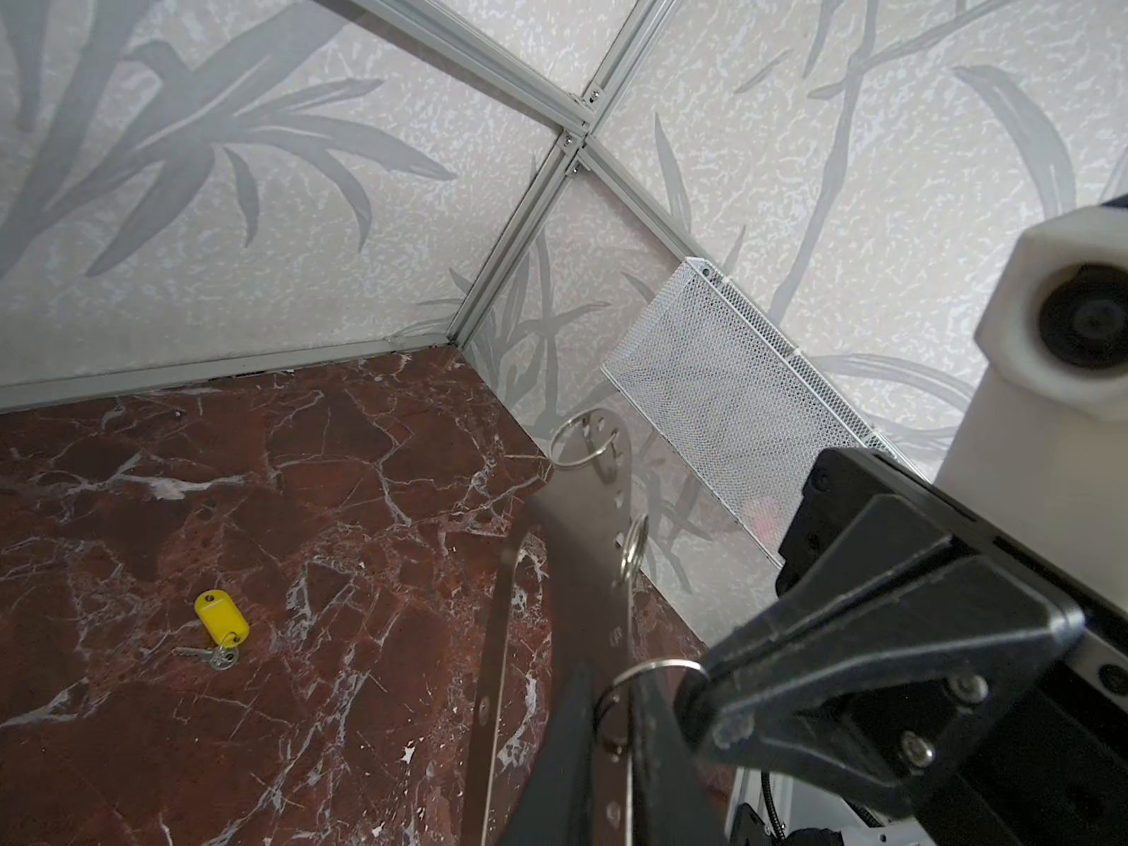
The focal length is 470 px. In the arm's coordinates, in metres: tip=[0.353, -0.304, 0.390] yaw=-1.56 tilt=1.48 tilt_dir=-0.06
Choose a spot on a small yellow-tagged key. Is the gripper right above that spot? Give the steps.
Small yellow-tagged key: at (213, 606)
Going straight down, the gripper lands: below the picture
Offset right in the picture ≈ -0.117 m
Offset up in the picture ≈ 0.193 m
Picture right, in the arm's axes = (cos(yaw), sin(yaw)) = (cos(-1.56), sin(-1.56)) = (0.011, -1.000)
Picture up, in the arm's axes = (-sin(yaw), cos(yaw)) = (1.000, 0.011)
Move = offset right · picture right + offset up · picture up = -0.117 · (0.011, -1.000) + 0.193 · (1.000, 0.011) = (0.192, 0.119) m
Target = tip + move = (0.353, -0.304) + (0.192, 0.119) = (0.545, -0.185) m
Length of the move = √(0.192² + 0.119²) = 0.226 m
Lined up (within 0.02 m)? 0.226 ≥ 0.02, so no
